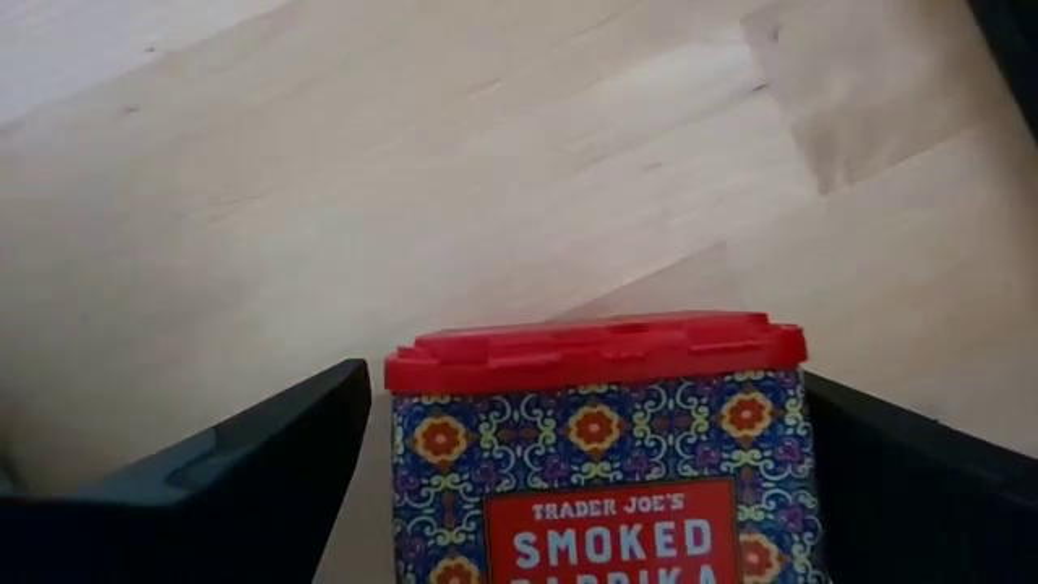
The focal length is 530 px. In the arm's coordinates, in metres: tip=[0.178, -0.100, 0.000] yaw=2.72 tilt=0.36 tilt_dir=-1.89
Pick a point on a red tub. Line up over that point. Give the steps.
Red tub: at (596, 472)
Where the gripper would land: (566, 383)
Offset right in the picture ≈ 0.002 m
Offset up in the picture ≈ -0.008 m
Picture right, in the arm's axes = (cos(yaw), sin(yaw)) = (cos(2.72), sin(2.72)) = (-0.912, 0.409)
Picture up, in the arm's axes = (-sin(yaw), cos(yaw)) = (-0.409, -0.912)
Move = offset right × picture right + offset up × picture up = 0.002 × (-0.912, 0.409) + (-0.008) × (-0.409, -0.912) = (0.001, 0.008) m
New position = tip + move = (0.178, -0.100) + (0.001, 0.008) = (0.179, -0.092) m
Distance to move = √(0.001² + 0.008²) = 0.008 m
Lined up before the move (within 0.02 m)? 0.008 < 0.02, so yes
